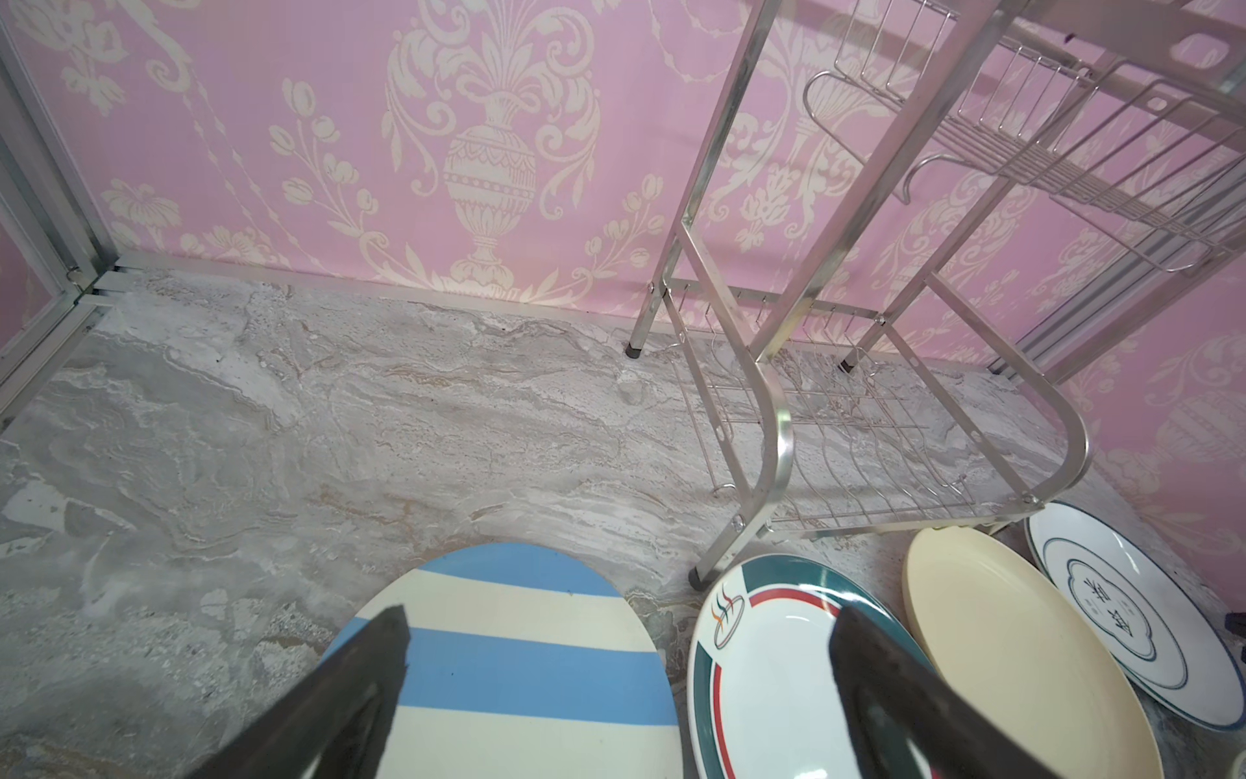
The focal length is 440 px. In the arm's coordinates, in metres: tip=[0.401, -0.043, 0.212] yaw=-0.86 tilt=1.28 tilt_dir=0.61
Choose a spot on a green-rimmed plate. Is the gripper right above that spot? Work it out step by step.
Green-rimmed plate: pixel (768, 726)
Spot straight below the gripper: (497, 772)
Gap right in the picture ≈ 0.165 m
Gap up in the picture ≈ 0.024 m
Picture right, in the arm's axes = (cos(yaw), sin(yaw)) = (cos(-0.86), sin(-0.86)) = (0.652, -0.758)
Picture up, in the arm's axes = (-sin(yaw), cos(yaw)) = (0.758, 0.652)
Move = gap right × picture right + gap up × picture up = 0.165 × (0.652, -0.758) + 0.024 × (0.758, 0.652) = (0.126, -0.109) m
Goal = tip + move = (0.401, -0.043) + (0.126, -0.109) = (0.527, -0.152) m
Length of the move = √(0.126² + (-0.109)²) = 0.167 m
Lined up (within 0.02 m)? 0.167 ≥ 0.02, so no
